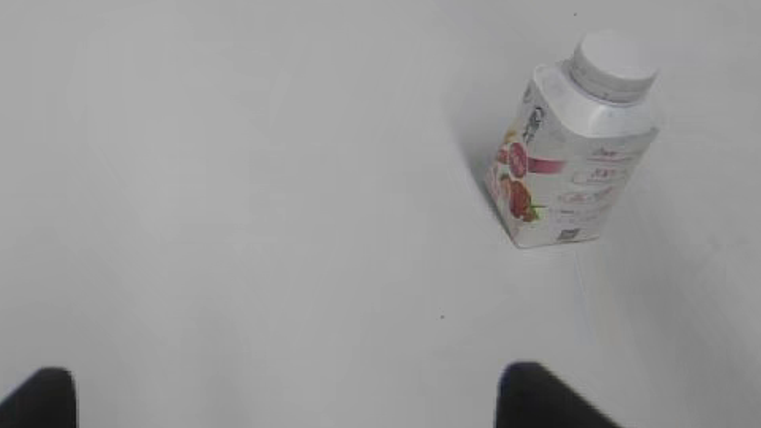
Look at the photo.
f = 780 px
the bottle - width = 45mm
the cap distance from viewpoint = 264mm
the bottle length = 87mm
